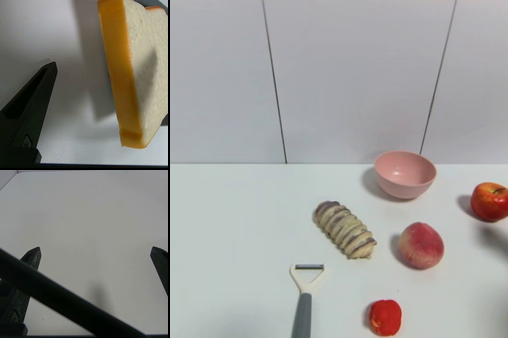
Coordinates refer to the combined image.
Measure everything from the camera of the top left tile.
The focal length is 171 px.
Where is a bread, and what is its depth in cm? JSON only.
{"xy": [155, 65], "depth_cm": 14.6}
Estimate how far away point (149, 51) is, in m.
0.137
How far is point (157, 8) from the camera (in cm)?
16.1
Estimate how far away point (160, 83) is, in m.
0.152
